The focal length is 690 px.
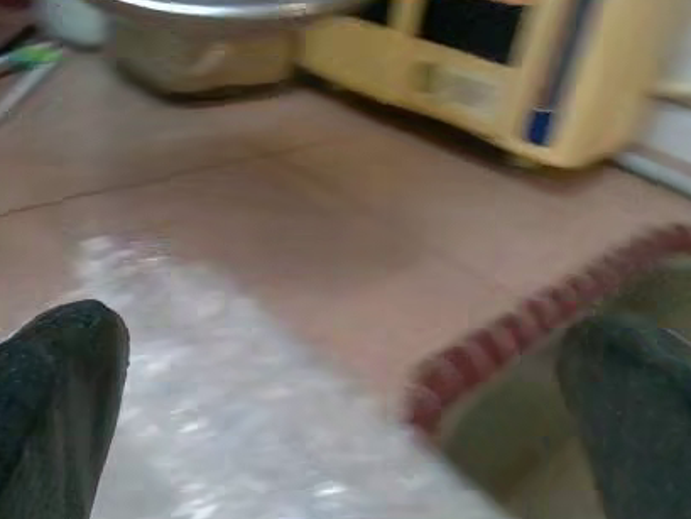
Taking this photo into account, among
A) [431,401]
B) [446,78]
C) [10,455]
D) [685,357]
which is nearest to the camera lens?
[10,455]

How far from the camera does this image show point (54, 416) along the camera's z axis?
2.65 inches

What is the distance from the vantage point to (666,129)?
1.635ft

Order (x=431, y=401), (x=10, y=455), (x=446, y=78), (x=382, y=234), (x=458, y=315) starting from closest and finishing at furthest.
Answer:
(x=10, y=455), (x=431, y=401), (x=458, y=315), (x=382, y=234), (x=446, y=78)

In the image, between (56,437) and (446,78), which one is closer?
(56,437)

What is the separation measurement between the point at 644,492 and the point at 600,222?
33.4 cm

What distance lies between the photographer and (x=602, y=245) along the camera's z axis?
1.213ft

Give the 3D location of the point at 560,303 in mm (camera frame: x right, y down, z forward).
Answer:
(96, 20, 317)

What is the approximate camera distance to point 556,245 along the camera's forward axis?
1.179 feet

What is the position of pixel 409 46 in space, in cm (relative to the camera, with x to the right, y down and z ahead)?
(3.8, -13.0, 42.6)

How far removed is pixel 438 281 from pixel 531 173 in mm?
156

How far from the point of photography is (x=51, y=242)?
28.2cm

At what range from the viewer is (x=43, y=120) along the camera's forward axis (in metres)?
0.39

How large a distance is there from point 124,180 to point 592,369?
0.29m

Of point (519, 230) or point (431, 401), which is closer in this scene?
point (431, 401)

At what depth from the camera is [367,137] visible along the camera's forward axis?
1.452 feet

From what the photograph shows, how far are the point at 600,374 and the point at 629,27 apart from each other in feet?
1.05

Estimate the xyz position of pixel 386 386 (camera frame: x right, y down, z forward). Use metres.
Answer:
(0.014, 0.045, 0.242)

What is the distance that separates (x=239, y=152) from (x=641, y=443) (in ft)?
1.10

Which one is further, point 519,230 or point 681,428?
point 519,230

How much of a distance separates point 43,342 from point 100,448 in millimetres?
20

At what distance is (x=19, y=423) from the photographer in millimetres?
61

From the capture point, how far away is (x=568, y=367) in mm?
104
